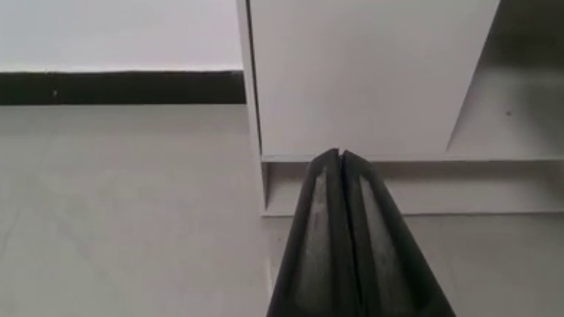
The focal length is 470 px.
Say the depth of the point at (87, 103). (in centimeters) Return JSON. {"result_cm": 77.1}
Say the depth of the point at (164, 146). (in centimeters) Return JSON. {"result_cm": 71.8}
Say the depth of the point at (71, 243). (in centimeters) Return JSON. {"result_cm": 61.7}
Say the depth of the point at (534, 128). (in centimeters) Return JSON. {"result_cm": 56.8}
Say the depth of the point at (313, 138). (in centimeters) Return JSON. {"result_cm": 51.6}
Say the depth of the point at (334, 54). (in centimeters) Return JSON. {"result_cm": 43.8}
